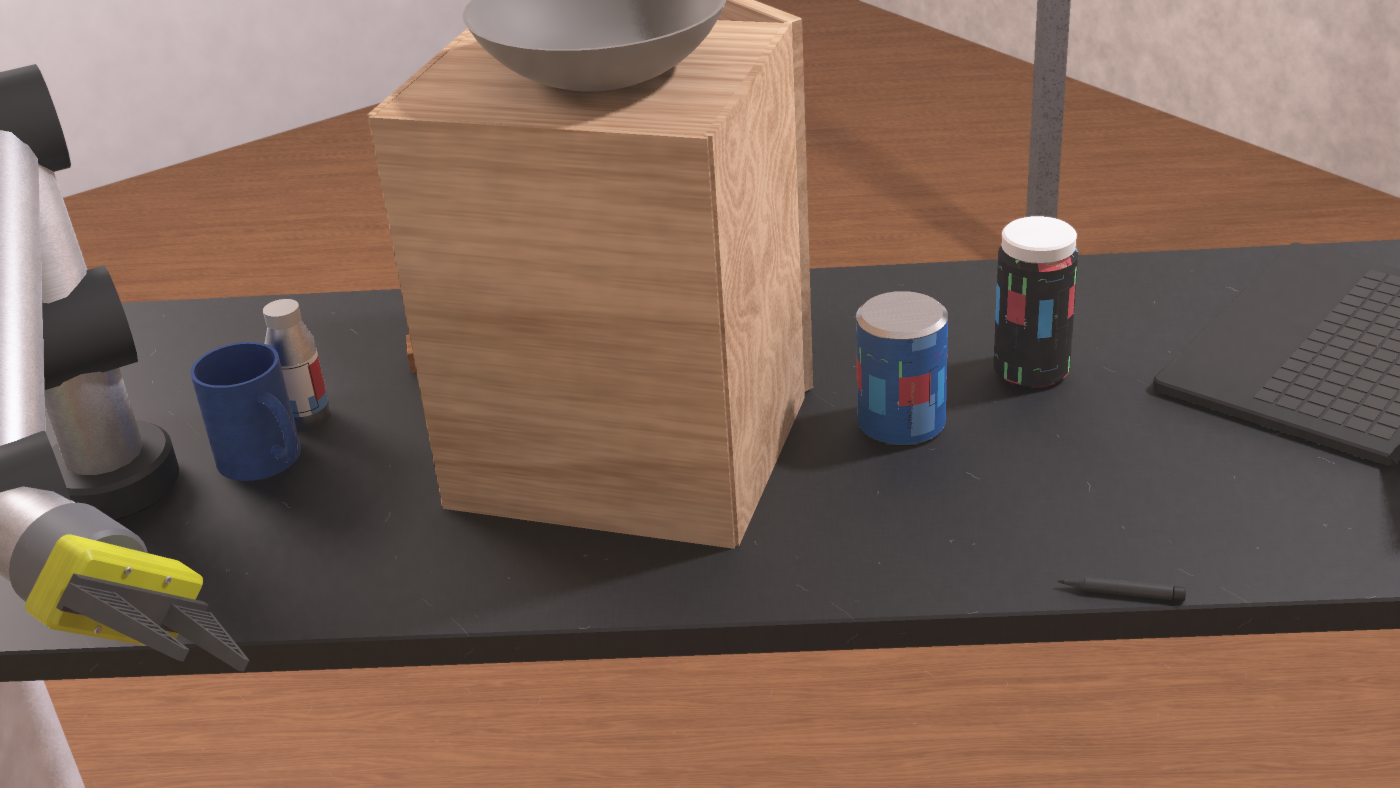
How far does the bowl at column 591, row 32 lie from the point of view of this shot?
~1.19 meters.
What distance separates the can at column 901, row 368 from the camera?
~1.27 meters.
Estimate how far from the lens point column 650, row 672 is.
~2.47 meters.
